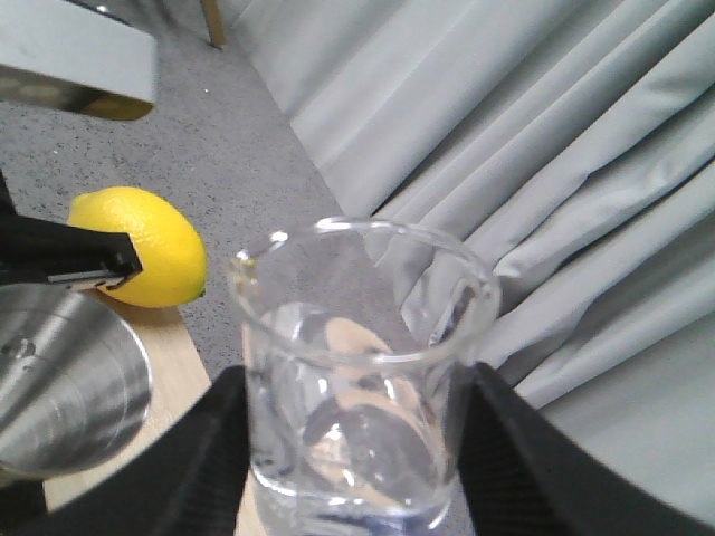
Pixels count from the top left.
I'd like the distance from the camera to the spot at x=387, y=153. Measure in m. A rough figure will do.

0.67 m

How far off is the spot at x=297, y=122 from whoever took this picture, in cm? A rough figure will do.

76 cm

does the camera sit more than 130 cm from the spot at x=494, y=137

no

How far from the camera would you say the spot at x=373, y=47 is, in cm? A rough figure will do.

71 cm

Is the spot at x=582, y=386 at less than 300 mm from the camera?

no

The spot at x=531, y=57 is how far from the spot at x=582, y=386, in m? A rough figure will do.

0.36 m

